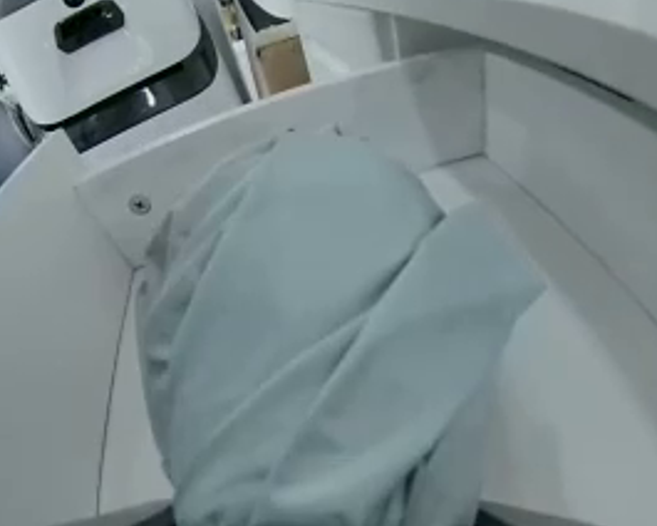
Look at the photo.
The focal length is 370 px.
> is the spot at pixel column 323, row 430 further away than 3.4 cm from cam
yes
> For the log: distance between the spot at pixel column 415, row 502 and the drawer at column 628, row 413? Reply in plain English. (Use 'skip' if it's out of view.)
Somewhere around 12.0 cm.
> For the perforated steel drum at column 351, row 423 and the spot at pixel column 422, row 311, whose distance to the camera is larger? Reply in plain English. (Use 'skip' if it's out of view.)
skip
